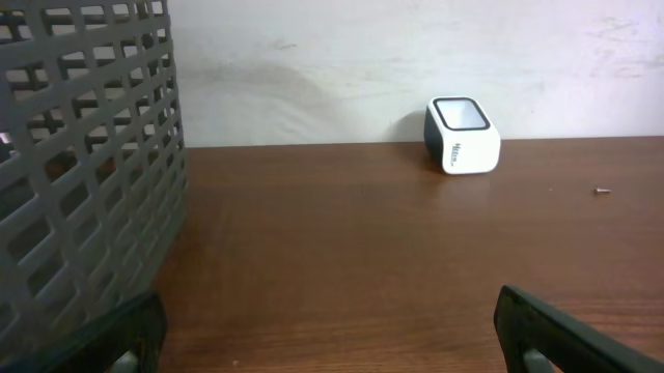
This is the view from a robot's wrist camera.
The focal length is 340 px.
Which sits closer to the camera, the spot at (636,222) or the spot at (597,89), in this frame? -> the spot at (636,222)
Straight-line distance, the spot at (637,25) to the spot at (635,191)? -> 0.301 meters
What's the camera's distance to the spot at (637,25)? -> 0.557 meters
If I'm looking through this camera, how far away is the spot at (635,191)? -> 0.469 meters
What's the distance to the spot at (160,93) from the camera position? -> 0.322 meters
